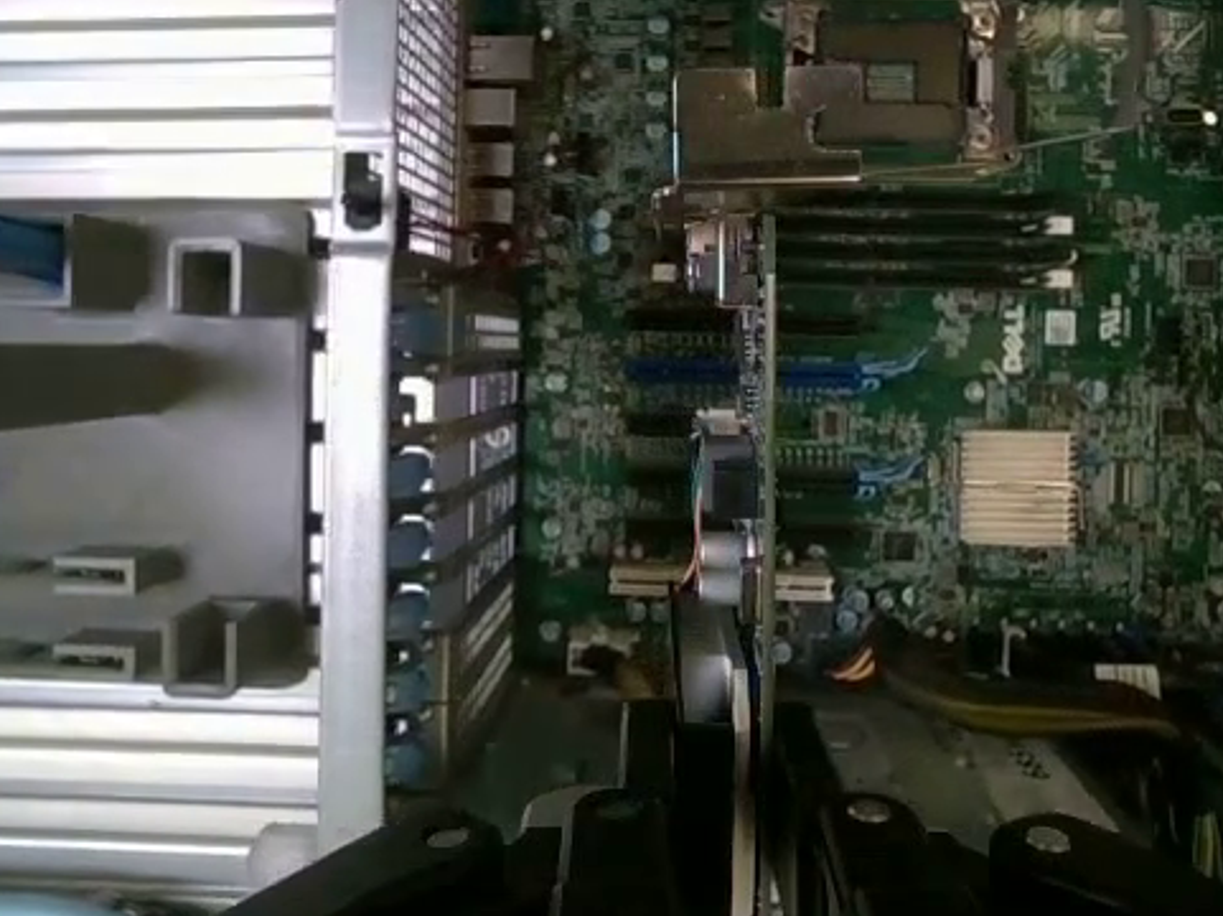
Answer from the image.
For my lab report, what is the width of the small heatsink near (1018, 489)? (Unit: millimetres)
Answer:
About 45 mm across.
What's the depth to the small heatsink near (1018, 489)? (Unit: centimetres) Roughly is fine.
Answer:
I'd estimate 39 cm.
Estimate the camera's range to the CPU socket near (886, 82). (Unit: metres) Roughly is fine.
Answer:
Roughly 0.39 m.
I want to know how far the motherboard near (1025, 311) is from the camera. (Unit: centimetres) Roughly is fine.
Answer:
Close to 39 cm.
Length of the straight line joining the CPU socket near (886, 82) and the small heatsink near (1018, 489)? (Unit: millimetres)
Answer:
Roughly 167 mm.
